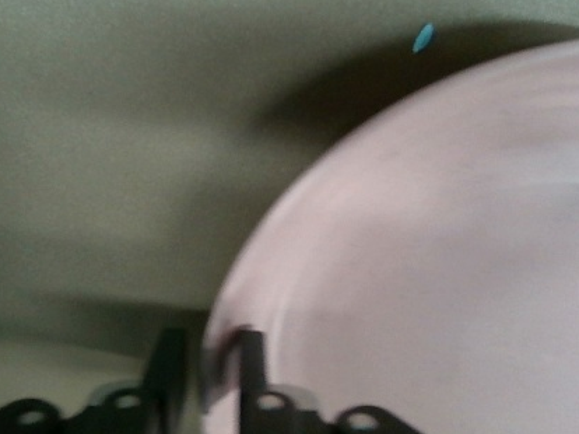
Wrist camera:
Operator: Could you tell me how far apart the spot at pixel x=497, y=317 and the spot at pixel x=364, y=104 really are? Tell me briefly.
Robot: Estimated: 76 millimetres.
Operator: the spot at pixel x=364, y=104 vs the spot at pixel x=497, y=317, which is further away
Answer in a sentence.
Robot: The spot at pixel x=497, y=317 is farther.
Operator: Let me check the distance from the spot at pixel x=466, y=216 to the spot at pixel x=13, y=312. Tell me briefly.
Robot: Looks like 135 millimetres.
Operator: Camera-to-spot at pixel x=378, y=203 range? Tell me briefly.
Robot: Close to 148 millimetres.
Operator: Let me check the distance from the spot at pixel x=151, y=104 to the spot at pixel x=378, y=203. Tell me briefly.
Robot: Around 66 millimetres, point to point.
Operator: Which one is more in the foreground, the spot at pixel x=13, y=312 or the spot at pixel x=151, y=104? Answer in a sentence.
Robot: I'd say the spot at pixel x=151, y=104.
